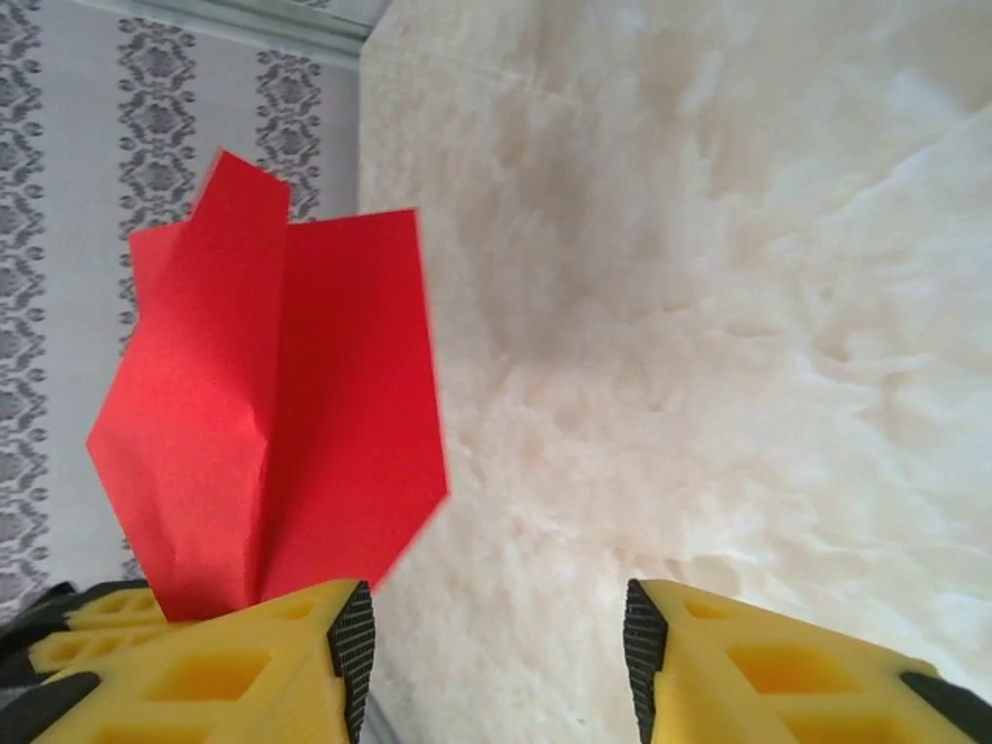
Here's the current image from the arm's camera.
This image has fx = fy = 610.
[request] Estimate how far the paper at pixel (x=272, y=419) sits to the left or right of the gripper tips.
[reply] Left by 6.6 cm
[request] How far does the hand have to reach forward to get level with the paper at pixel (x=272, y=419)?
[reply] 8.6 cm
